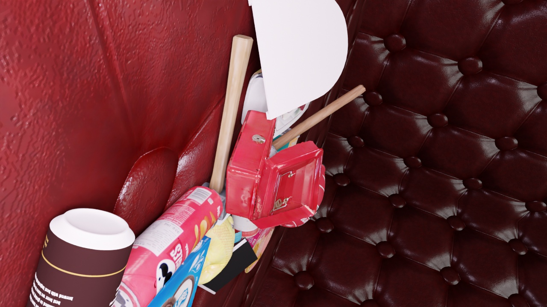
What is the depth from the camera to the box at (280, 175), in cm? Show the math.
Edges: (262, 112), (262, 229)
Actual size across the line of sight ≈ 20.1 cm
Apparent size = 229 - 112 = 117 px
Focal length ≈ 390 px
Distance = focal length * actual size / apparent size = 390 * 20.1 / 117 = 67.0 cm
